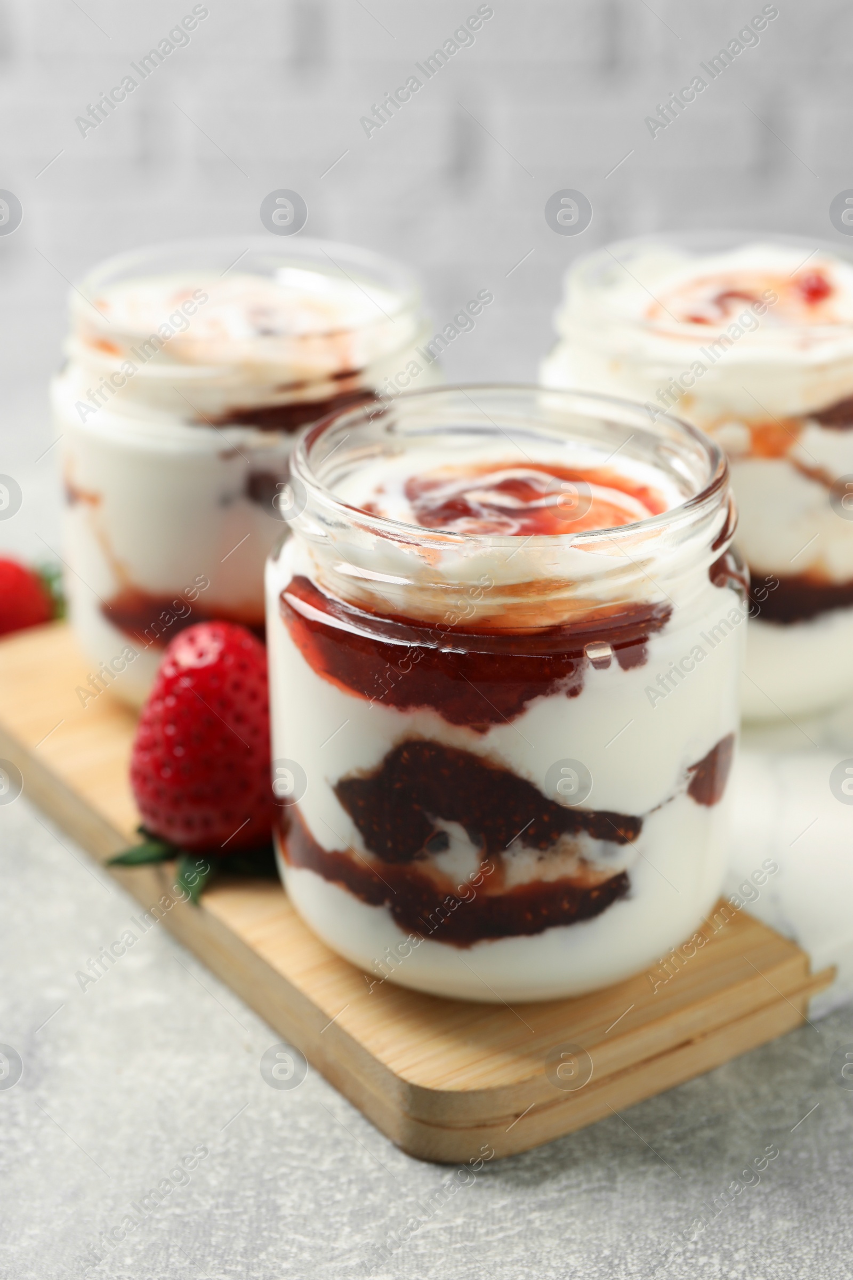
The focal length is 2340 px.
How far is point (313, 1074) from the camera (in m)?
0.379
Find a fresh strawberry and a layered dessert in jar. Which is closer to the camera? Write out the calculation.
Fresh strawberry: pixel (207, 743), depth ≈ 39.8 cm
Layered dessert in jar: pixel (507, 689), depth ≈ 34.0 cm
Comparison: 34.0 < 39.8
Closer to the camera: layered dessert in jar
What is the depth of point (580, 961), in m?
0.359
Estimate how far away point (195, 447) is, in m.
0.427
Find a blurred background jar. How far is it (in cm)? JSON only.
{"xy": [209, 421], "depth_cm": 42.8}
